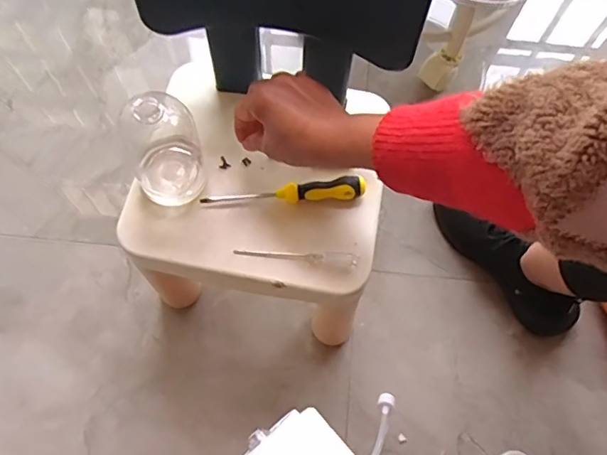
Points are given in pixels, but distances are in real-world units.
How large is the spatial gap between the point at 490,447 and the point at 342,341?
0.735ft

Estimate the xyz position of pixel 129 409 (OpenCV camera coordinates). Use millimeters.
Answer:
(-222, 232, 671)

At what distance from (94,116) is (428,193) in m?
0.609

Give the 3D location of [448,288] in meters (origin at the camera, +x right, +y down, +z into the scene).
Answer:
(0.202, 0.085, 0.737)

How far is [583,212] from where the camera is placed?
0.281 m

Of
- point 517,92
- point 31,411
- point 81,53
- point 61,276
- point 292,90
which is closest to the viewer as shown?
point 517,92

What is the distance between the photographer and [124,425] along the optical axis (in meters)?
0.666

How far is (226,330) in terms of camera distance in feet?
2.315

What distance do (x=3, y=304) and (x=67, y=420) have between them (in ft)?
0.607

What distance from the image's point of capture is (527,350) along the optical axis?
70.6 centimetres

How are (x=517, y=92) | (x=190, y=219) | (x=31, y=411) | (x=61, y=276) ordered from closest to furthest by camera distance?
(x=517, y=92)
(x=190, y=219)
(x=31, y=411)
(x=61, y=276)

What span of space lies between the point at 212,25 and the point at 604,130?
0.353m

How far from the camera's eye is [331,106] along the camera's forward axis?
43.1cm

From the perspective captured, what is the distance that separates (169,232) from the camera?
1.672 feet

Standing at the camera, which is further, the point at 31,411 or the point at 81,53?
the point at 81,53

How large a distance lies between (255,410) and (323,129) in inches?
15.93

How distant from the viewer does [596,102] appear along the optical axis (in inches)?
10.73

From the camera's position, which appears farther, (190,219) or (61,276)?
(61,276)

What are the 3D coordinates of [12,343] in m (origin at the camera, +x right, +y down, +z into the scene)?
(-0.385, 0.153, 0.697)

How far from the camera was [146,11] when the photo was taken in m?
0.468

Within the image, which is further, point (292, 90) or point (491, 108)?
point (292, 90)

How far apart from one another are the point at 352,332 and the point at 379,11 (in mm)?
421

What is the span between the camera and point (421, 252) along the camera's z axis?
2.450 ft
